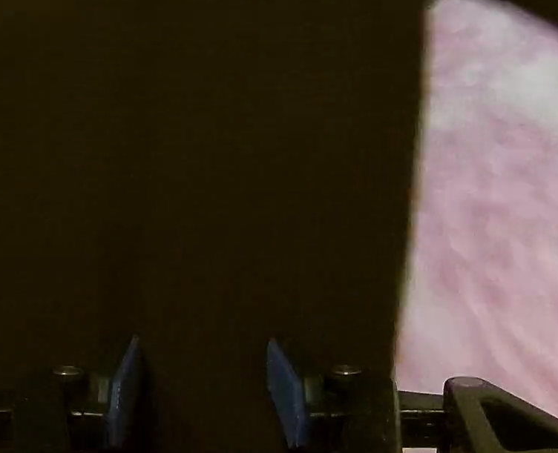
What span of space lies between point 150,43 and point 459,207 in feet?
0.466

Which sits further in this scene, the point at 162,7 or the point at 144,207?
the point at 162,7

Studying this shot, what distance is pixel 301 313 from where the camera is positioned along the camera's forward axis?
0.537 feet

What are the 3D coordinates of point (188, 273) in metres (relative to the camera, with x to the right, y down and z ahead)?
(-0.026, 0.014, 0.163)

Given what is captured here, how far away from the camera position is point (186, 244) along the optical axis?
167 millimetres

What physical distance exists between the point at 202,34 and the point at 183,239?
0.350 ft

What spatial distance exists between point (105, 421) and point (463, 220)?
14.9 cm

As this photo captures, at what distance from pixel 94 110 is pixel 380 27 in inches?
5.04

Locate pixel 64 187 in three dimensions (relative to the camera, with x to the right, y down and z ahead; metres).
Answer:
(-0.070, -0.013, 0.176)

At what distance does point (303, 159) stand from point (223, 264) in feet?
0.188

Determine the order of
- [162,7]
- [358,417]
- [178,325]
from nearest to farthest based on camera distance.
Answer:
1. [358,417]
2. [178,325]
3. [162,7]

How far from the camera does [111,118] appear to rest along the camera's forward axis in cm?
20.9

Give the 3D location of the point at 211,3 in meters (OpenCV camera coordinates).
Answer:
(-0.028, -0.100, 0.240)

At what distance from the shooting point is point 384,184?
200 mm

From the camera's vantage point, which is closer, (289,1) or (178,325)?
(178,325)

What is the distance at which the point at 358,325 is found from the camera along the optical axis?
0.174 meters

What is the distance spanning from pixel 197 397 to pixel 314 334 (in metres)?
0.039

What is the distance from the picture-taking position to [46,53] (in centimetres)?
22.5

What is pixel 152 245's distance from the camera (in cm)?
16.6

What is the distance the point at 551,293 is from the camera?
18.4 centimetres

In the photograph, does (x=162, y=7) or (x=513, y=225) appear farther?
(x=162, y=7)

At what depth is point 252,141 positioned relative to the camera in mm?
206

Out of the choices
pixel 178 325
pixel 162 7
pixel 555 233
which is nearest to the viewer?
pixel 178 325
